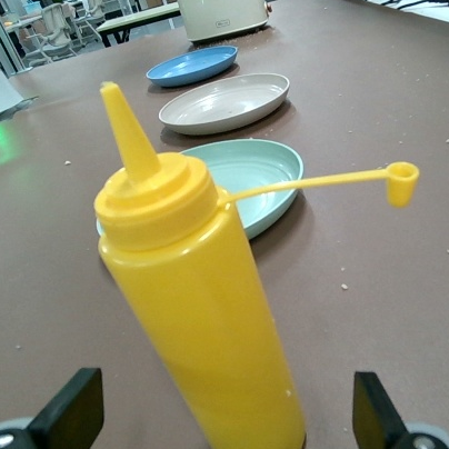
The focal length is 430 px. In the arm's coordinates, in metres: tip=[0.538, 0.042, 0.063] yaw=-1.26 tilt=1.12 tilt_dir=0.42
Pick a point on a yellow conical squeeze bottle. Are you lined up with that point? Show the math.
Yellow conical squeeze bottle: pixel (175, 249)
Where the gripper would land if lowered vertically: (232, 379)
Error right in the picture ≈ 0.001 m
Error up in the picture ≈ -0.003 m
Picture right, in the arm's axes = (cos(yaw), sin(yaw)) = (cos(-1.26), sin(-1.26)) = (0.306, -0.952)
Picture up, in the arm's axes = (-sin(yaw), cos(yaw)) = (0.952, 0.306)
Move = error right × picture right + error up × picture up = 0.001 × (0.306, -0.952) + (-0.003) × (0.952, 0.306) = (-0.003, -0.002) m
New position = tip + move = (0.538, 0.042) + (-0.003, -0.002) = (0.535, 0.040) m
Distance to move = √((-0.003)² + (-0.002)²) = 0.004 m
Lined up (within 0.02 m)? 0.004 < 0.02, so yes
